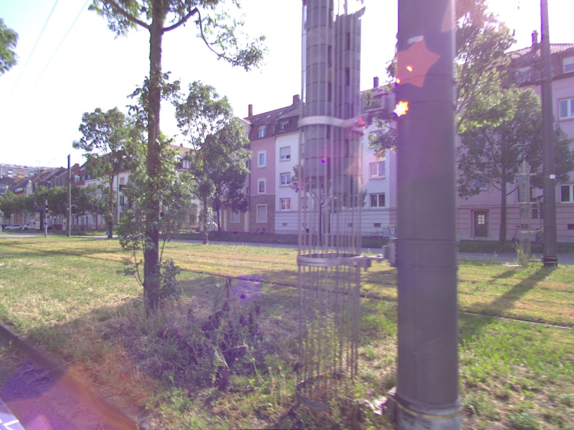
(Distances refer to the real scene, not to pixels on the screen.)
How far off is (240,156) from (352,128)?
21.1 m

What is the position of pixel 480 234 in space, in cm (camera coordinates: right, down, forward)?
(1621, 159, 3108)

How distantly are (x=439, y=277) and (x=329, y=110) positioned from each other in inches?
291

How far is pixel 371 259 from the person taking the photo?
12.9 metres

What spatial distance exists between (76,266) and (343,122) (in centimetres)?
1052

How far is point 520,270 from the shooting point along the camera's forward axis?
10027 mm

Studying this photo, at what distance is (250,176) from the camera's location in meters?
47.6

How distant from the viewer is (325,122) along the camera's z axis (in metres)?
2.34

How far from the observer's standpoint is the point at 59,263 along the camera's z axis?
10943 mm

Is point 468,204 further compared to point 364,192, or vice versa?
point 364,192

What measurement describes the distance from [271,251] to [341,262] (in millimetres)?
5623

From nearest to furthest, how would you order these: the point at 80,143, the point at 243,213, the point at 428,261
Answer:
the point at 428,261 → the point at 80,143 → the point at 243,213

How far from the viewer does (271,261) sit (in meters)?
12.0

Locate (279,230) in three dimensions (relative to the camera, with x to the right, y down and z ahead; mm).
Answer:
(-948, 1837, 44309)

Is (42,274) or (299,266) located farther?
(299,266)

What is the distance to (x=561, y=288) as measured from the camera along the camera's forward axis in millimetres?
7228

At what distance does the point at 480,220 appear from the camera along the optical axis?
102ft

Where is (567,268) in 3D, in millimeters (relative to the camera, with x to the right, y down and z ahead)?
(7992, 1491, 10738)

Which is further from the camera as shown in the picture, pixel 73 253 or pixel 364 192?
pixel 364 192

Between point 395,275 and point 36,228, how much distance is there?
81.3m

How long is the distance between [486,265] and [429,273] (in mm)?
3170

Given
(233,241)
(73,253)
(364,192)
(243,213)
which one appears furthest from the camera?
(243,213)

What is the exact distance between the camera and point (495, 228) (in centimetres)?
3000
